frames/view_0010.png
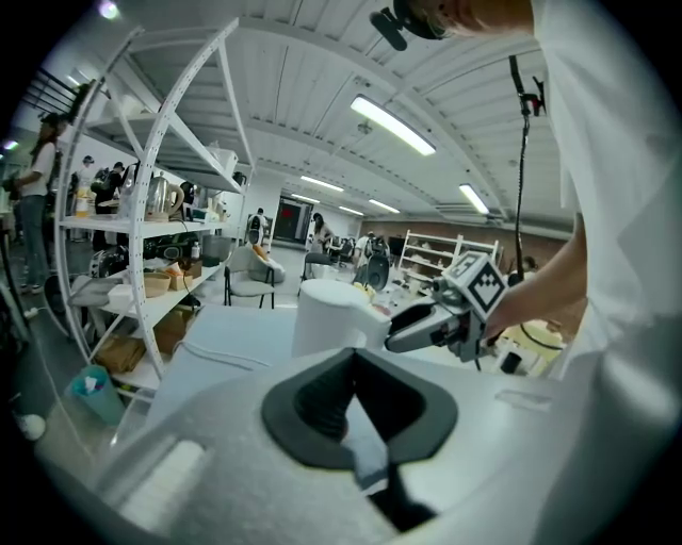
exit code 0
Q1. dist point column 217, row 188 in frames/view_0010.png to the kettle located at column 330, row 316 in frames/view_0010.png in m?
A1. 2.41 meters.

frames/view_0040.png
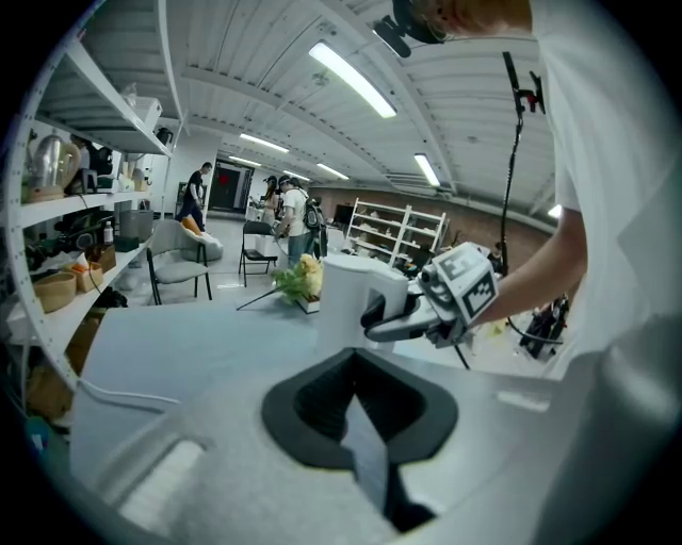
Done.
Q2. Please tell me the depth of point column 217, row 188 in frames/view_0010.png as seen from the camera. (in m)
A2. 1.60 meters.

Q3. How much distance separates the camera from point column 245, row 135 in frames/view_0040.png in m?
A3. 2.57 meters.

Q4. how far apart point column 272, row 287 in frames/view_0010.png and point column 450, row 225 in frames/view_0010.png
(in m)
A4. 5.01 meters.

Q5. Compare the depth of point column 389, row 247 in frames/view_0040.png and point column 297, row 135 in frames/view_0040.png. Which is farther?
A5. Point column 389, row 247 in frames/view_0040.png.

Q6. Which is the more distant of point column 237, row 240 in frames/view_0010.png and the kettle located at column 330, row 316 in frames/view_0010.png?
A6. Point column 237, row 240 in frames/view_0010.png.

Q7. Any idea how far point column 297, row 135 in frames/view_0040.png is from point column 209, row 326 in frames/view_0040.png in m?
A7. 4.48 meters.

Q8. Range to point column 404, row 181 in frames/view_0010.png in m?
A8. 3.54 meters.

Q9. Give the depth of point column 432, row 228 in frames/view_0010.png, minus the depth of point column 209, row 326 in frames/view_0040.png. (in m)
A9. 4.49 meters.

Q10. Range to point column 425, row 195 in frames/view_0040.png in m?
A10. 4.09 meters.

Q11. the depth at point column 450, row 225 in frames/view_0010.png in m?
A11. 4.34 meters.

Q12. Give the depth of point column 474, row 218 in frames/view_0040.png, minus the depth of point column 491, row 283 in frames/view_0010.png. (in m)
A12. 3.25 meters.

